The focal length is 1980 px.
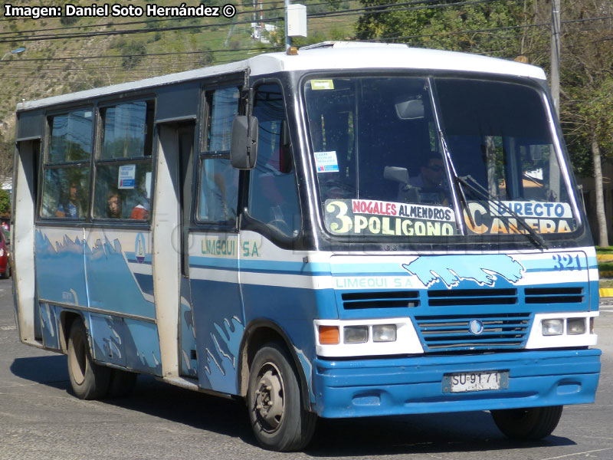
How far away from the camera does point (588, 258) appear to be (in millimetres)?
13862

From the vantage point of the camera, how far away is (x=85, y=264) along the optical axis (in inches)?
749

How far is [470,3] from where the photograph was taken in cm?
5591

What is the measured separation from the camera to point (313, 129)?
13.2 meters

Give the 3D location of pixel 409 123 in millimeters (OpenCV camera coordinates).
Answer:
(714, -741, 13738)

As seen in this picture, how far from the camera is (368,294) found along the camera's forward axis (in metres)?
12.6

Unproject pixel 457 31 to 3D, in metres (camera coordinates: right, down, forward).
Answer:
(5.70, -7.50, 75.05)

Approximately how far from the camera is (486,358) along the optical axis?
42.6 feet

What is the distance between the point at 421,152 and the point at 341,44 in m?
1.71

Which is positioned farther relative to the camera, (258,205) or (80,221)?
(80,221)

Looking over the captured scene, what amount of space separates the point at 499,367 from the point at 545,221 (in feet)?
4.51

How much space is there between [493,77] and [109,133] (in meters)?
5.21

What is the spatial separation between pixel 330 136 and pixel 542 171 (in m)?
1.89

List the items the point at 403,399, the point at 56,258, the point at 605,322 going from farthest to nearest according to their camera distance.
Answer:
the point at 605,322
the point at 56,258
the point at 403,399

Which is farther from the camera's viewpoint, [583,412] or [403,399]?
[583,412]

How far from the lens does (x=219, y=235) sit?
48.5 feet

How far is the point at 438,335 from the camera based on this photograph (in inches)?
507

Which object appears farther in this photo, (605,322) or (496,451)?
(605,322)

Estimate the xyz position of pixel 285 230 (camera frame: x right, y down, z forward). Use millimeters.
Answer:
(-141, 3, 13296)

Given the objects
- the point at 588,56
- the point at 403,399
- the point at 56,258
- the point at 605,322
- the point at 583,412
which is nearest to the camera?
the point at 403,399

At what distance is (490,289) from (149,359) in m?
4.70

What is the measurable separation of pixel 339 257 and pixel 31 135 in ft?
31.8

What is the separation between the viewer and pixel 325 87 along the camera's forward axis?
13.5 meters
